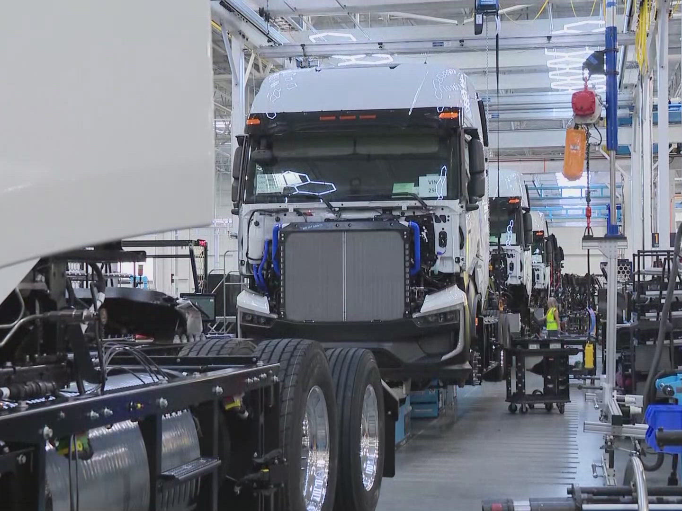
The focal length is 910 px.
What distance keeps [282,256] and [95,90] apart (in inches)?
237

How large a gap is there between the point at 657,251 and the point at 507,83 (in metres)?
10.5

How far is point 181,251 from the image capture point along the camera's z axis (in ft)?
87.0

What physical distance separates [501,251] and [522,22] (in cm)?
398

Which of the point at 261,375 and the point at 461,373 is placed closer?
the point at 261,375

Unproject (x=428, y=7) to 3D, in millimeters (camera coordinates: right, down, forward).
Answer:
(1260, -3580, 13082)

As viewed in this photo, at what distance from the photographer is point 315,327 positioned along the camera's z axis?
7.91 metres

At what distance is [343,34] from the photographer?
14.1 m

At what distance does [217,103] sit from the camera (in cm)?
2406

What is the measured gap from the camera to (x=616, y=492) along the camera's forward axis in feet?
9.79

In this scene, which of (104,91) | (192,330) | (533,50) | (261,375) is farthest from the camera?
(533,50)

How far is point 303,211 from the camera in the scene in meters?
8.03

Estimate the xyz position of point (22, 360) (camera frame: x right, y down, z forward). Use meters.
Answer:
(-0.87, 0.29, 2.51)

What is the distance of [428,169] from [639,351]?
2.93 metres

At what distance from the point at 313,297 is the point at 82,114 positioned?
20.0 feet

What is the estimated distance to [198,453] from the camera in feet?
11.5

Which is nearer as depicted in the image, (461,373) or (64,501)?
(64,501)

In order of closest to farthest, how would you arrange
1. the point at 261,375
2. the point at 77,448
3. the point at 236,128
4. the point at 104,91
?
the point at 104,91 < the point at 77,448 < the point at 261,375 < the point at 236,128

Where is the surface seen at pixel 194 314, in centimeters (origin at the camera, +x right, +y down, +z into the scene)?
(-52, 21, 327)

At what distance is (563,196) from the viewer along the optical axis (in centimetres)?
3477

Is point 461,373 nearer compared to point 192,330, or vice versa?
point 192,330

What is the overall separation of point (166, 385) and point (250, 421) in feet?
3.12

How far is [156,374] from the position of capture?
346cm
